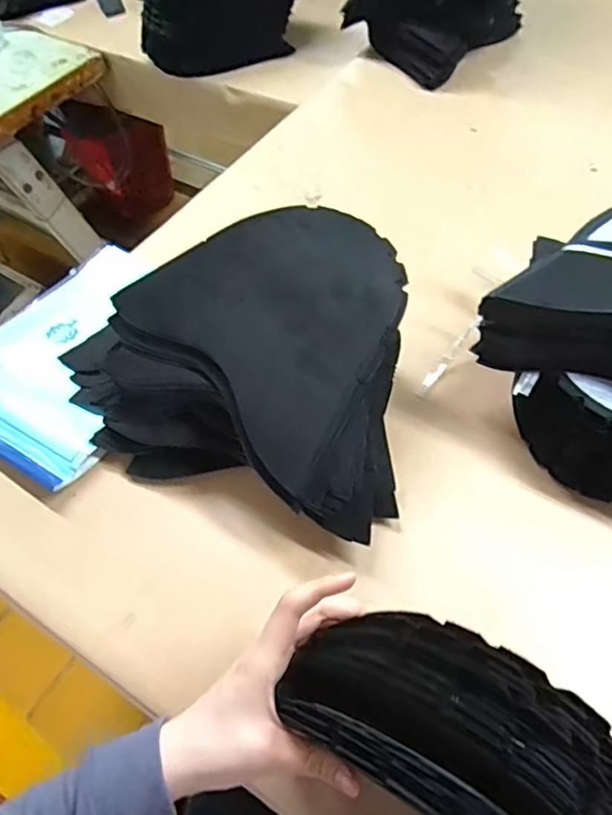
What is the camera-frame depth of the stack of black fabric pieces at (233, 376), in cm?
57.3
